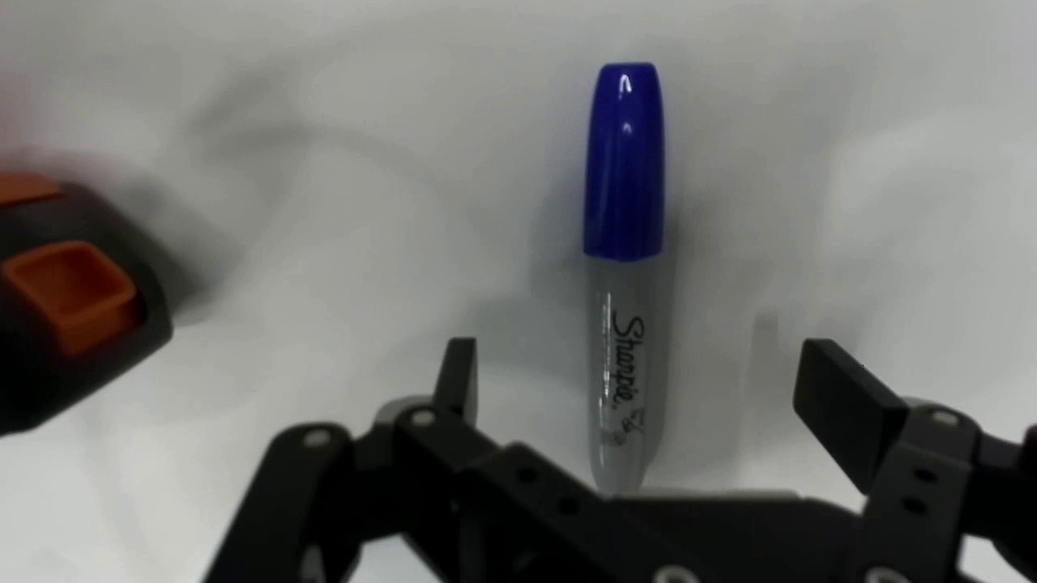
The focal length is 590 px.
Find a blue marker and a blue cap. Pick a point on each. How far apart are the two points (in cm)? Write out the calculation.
Blue marker: pixel (625, 140), depth ≈ 14.3 cm
Blue cap: pixel (625, 197), depth ≈ 14.7 cm
Offset across the image ≈ 1.3 cm
Depth offset = 14.7 - 14.3 = 0.4 cm
Distance = √(offset across the image² + depth offset²) = √(1.3² + 0.4²) = 1.4 cm
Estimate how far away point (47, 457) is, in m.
0.20
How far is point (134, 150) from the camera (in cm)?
16.1
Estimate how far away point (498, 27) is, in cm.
15.0
